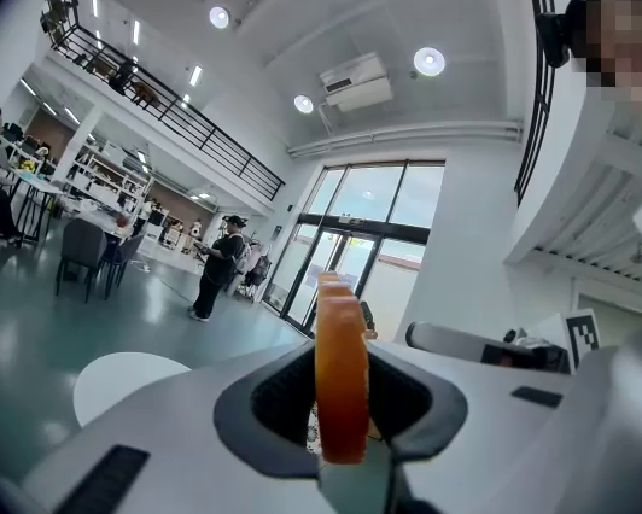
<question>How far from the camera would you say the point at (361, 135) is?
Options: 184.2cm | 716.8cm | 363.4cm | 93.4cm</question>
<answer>363.4cm</answer>
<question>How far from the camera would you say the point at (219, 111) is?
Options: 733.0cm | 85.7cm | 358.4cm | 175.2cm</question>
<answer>358.4cm</answer>
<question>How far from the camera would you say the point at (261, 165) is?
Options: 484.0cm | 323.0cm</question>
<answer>484.0cm</answer>
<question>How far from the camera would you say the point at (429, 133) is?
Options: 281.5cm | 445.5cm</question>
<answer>281.5cm</answer>
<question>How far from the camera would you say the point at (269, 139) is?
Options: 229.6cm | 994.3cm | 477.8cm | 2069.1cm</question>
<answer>477.8cm</answer>
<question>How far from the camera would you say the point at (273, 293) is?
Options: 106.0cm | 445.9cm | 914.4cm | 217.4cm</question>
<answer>445.9cm</answer>
